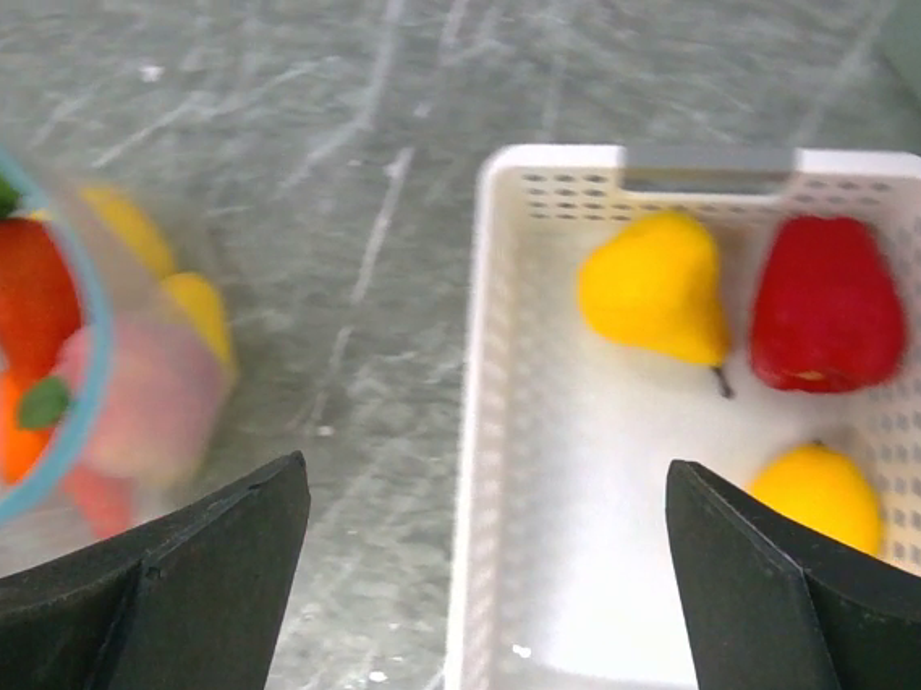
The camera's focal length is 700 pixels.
- Taking image rows numbered from the top, is the row of the yellow fruit at (659, 292) minus the row of the single lemon negative or positive?
- negative
- From the viewpoint of someone looking back toward the camera, is the single lemon on their left or right?
- left
- If the photo is flipped horizontally, on which side of the single lemon would the yellow fruit at (659, 292) appear: right or left?
- right
- For the red pepper at (826, 306) to come early in a sideways sweep across the picture, which side should the sweep start on, right or left?
- right
- Would the red pepper at (826, 306) sit on the left once the photo is rotated through 180 degrees?
- yes
- If I poke the yellow fruit at (659, 292) on its right side, will it slide toward the centre of the photo?
- yes
